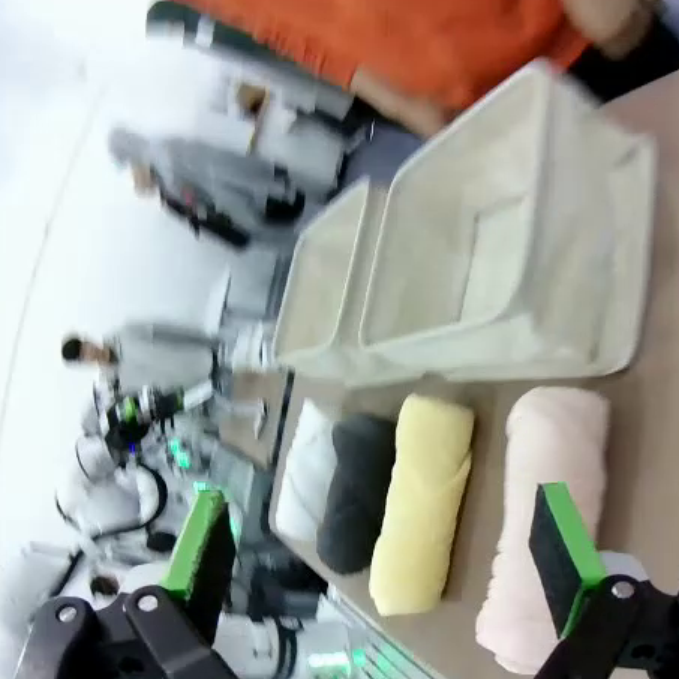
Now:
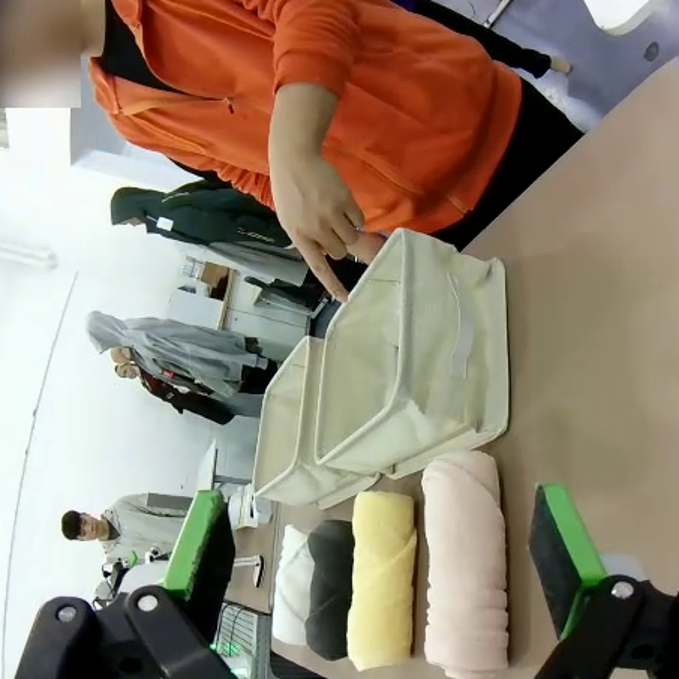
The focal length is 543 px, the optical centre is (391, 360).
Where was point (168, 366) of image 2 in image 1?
[189, 190]
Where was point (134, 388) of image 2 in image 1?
[150, 210]
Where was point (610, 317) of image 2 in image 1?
out of view
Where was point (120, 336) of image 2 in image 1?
[143, 156]
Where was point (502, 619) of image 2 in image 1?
hidden
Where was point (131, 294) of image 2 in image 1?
[158, 112]
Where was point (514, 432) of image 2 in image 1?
[640, 371]
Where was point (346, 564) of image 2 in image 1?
[378, 473]
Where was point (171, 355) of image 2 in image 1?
[194, 180]
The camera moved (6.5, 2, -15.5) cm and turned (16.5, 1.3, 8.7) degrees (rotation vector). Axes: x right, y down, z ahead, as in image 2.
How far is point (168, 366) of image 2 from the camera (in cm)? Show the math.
Match in image 1: (189, 190)
Lens distortion: too large to triangulate
Depth by eye ~ 268.1 cm
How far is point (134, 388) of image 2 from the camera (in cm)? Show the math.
Match in image 1: (150, 210)
Lens distortion: too large to triangulate
Depth by eye ~ 486.4 cm
